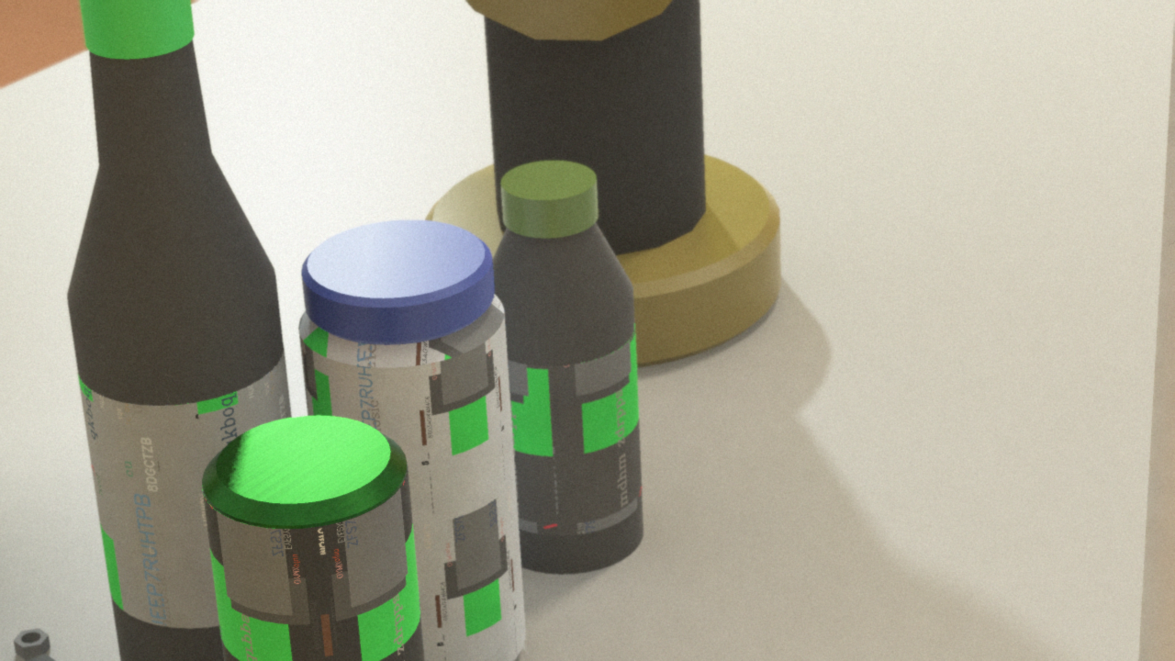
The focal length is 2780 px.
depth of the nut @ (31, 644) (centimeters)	88
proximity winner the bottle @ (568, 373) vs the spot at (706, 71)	bottle @ (568, 373)
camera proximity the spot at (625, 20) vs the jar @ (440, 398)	jar @ (440, 398)
